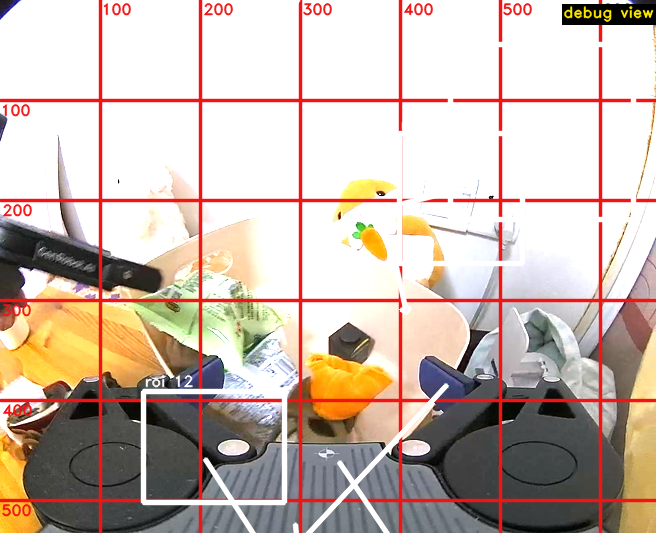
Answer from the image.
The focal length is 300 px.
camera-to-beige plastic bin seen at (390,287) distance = 294 mm
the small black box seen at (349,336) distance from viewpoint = 315 mm
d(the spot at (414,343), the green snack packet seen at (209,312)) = 193 mm
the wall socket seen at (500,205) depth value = 393 mm
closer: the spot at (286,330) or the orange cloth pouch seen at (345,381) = the orange cloth pouch seen at (345,381)
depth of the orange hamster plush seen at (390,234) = 360 mm
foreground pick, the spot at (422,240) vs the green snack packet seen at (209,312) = the green snack packet seen at (209,312)
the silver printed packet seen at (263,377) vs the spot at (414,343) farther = the spot at (414,343)
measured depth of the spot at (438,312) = 258 mm
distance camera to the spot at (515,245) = 426 mm
